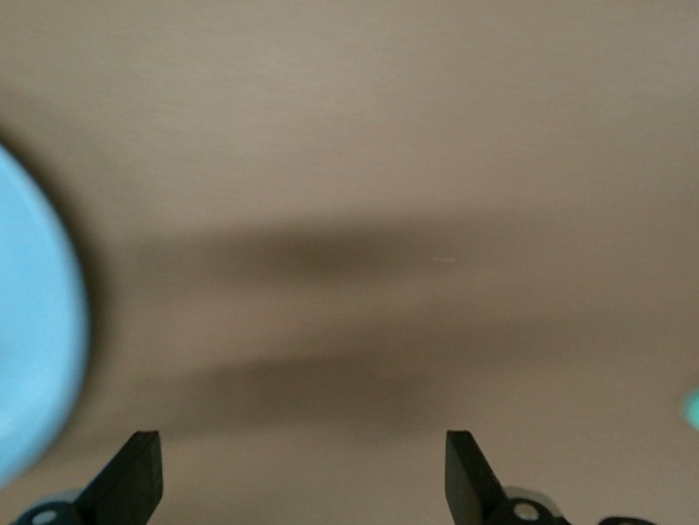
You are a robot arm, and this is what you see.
Operator: Please compute the straight-line distance between the spot at 545,154 and the spot at 423,380. I need it in cm.
Robot: 12.9 cm.
Operator: Next: the spot at 249,506 or the spot at 33,186, which is closer to the camera?
Robot: The spot at 33,186.
Operator: Check whether the distance from the camera to the spot at 308,158 is below 32 cm.
Robot: Yes.
Operator: Check if the spot at 423,380 is closer to camera than the spot at 120,44.
Robot: No.
